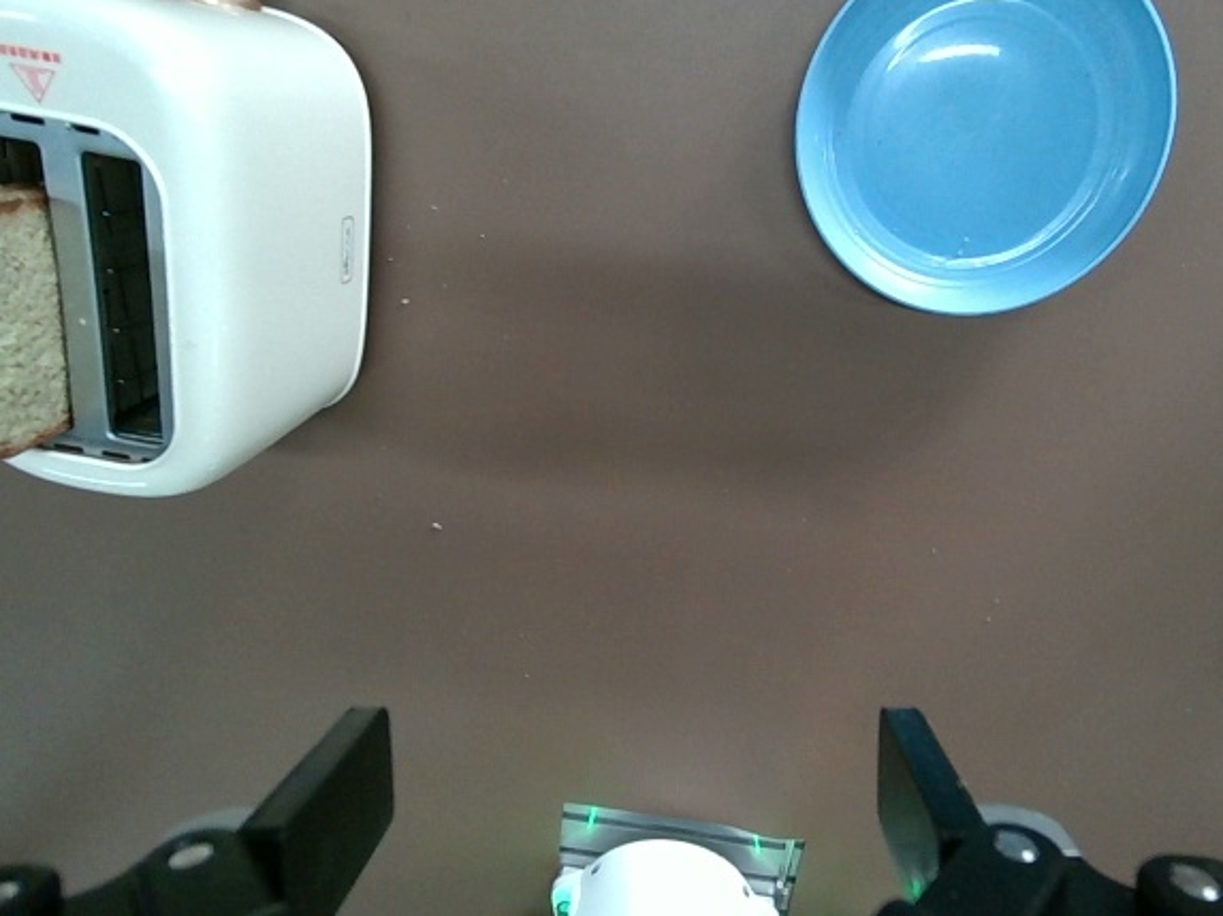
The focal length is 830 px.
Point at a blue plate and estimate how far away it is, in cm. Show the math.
Position in the image: (987, 116)
Endpoints: (795, 119), (1177, 119)
Size in the image = 1177 − 795 = 382 px
Actual size ≈ 19.9 cm
Depth = focal length × actual size / size in the image = 830 × 19.9 / 382 = 43.2 cm
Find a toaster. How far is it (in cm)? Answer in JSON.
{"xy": [235, 212], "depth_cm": 35.4}
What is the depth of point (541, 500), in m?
0.56
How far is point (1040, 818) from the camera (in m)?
0.63
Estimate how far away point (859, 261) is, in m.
0.47
